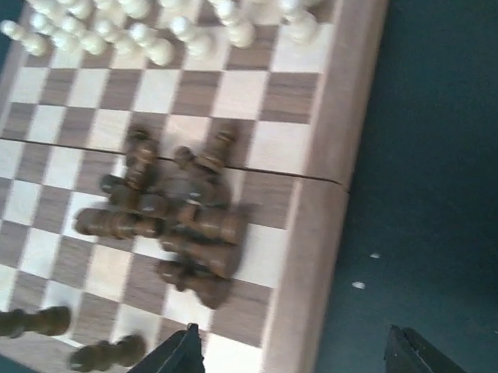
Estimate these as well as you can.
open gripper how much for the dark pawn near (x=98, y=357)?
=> Around 1.3 centimeters across.
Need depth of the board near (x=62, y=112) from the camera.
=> Close to 27.6 centimeters.
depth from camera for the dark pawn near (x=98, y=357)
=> Around 18.7 centimeters.
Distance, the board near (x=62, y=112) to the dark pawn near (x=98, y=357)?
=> About 18.0 centimeters apart.
